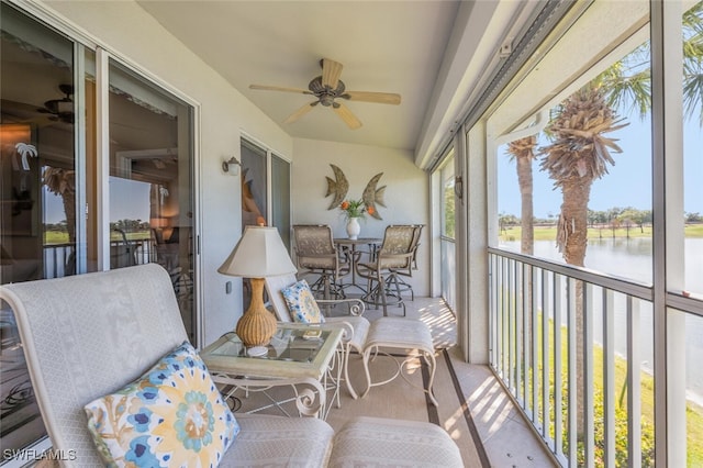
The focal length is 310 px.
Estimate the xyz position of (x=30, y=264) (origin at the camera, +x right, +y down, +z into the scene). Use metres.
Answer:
(-1.61, 0.15, 1.54)

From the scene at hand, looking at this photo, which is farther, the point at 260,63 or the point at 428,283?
the point at 428,283

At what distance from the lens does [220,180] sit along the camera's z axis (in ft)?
10.2

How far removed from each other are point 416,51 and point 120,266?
2.57 metres

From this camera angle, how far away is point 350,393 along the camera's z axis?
223 centimetres

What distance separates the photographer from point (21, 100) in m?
1.51

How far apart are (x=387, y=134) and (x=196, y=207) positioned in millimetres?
2873

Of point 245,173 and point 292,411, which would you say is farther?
point 245,173

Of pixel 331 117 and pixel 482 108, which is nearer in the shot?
pixel 482 108

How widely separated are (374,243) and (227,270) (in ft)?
10.6

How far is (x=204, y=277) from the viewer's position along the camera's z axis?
2.82 m

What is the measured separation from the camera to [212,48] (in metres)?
2.62

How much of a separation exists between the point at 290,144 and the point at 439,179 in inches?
105

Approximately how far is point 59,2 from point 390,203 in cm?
442

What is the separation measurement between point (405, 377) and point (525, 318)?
3.40ft

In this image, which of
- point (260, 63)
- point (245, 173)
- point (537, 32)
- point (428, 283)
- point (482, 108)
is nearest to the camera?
point (537, 32)

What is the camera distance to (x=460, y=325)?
299 cm

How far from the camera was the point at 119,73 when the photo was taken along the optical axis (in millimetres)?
2000

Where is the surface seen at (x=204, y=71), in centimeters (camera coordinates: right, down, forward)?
(-136, -150, 286)

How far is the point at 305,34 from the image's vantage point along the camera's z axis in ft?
7.44

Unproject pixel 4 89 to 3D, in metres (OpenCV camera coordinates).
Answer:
(-1.60, -0.67, 1.43)

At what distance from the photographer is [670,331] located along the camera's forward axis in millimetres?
966

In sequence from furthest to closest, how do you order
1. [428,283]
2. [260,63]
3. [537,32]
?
[428,283] → [260,63] → [537,32]
